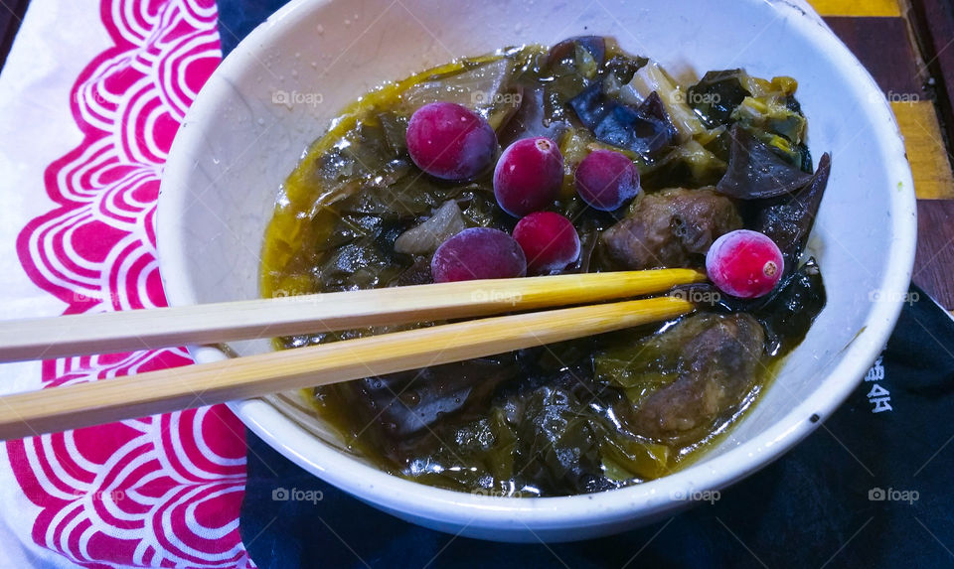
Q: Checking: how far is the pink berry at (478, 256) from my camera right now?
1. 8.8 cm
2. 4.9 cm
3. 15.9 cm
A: 3
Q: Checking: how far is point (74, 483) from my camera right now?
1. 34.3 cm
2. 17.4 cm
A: 2
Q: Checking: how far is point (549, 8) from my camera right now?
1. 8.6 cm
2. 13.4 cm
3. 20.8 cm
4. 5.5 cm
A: 3
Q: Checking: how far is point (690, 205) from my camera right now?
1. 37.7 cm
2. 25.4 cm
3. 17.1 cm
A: 3
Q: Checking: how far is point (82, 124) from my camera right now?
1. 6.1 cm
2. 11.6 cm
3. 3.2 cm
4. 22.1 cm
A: 4
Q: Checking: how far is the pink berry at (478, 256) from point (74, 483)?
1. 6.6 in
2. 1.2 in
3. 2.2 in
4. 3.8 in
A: 4
